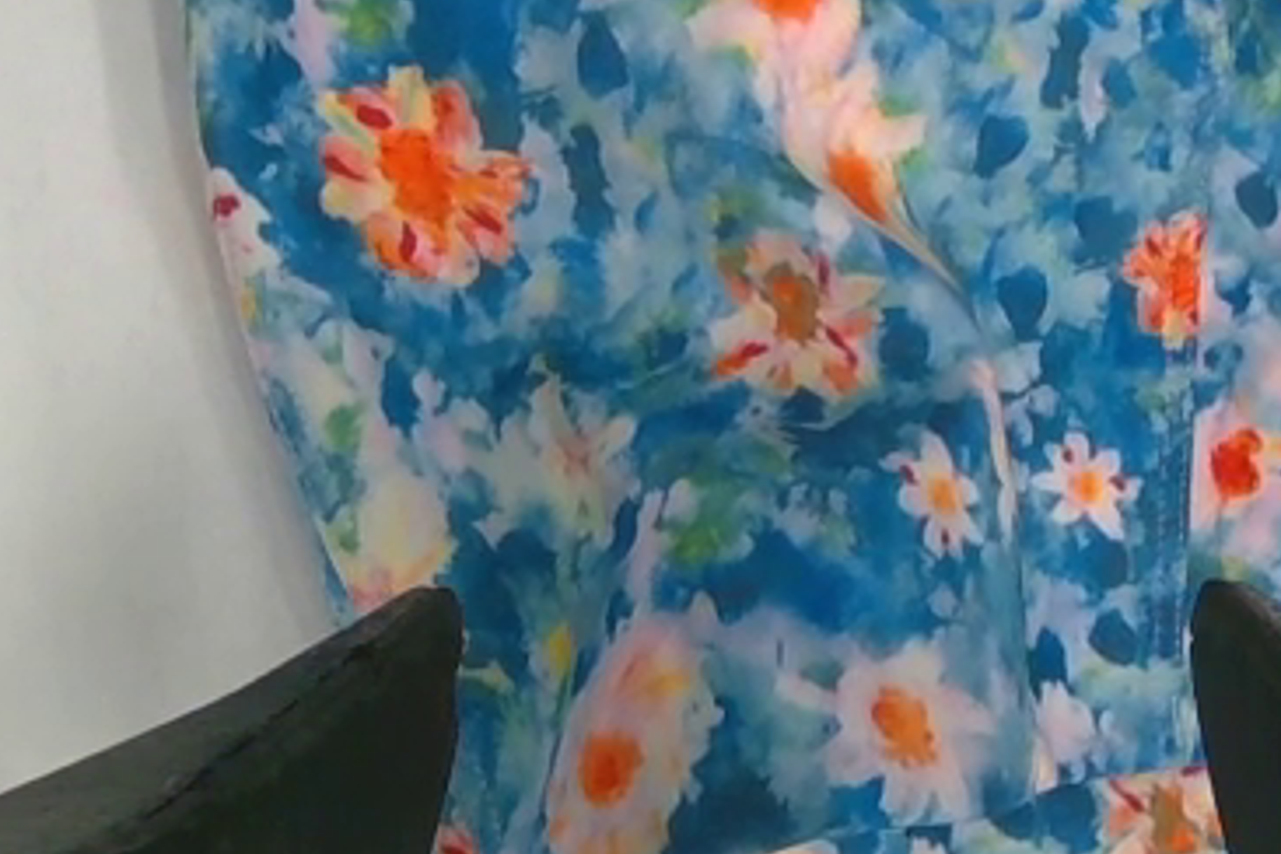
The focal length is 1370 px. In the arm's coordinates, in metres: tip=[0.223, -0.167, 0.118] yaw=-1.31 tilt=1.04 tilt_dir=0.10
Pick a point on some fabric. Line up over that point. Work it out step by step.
Fabric: pixel (918, 138)
Where the gripper would land: (714, 625)
Error right in the picture: about 0.046 m
Error up in the picture: about 0.098 m
Picture right, in the arm's axes = (cos(yaw), sin(yaw)) = (cos(-1.31), sin(-1.31)) = (0.258, -0.966)
Picture up, in the arm's axes = (-sin(yaw), cos(yaw)) = (0.966, 0.258)
Move = error right * picture right + error up * picture up = 0.046 * (0.258, -0.966) + 0.098 * (0.966, 0.258) = (0.107, -0.019) m
New position = tip + move = (0.223, -0.167) + (0.107, -0.019) = (0.330, -0.186) m
Length of the move = sqrt(0.107^2 + (-0.019)^2) = 0.109 m
Lined up to begin with (within 0.02 m)? 0.109 >= 0.02, so no
